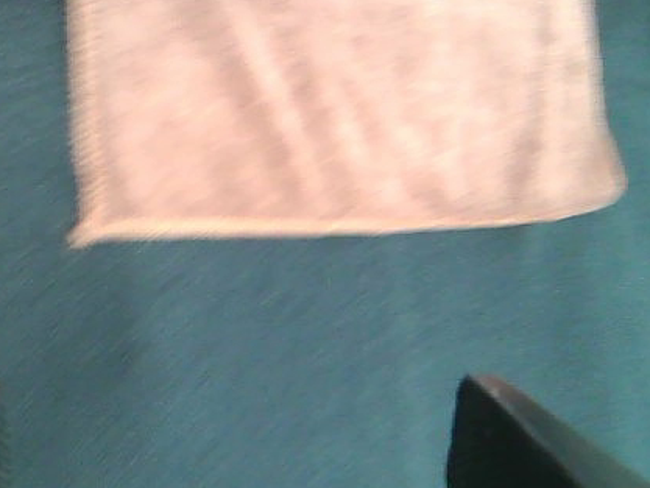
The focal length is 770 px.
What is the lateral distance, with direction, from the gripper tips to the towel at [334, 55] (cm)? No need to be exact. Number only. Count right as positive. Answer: 5
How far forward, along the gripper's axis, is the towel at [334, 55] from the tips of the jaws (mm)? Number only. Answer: 230
